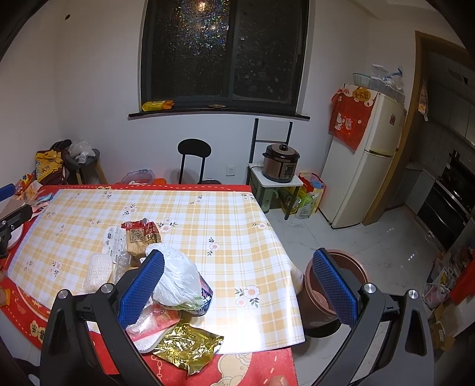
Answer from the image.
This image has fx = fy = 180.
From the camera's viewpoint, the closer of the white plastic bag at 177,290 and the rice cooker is the white plastic bag.
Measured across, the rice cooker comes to 256mm.
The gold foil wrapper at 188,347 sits 273mm from the camera.
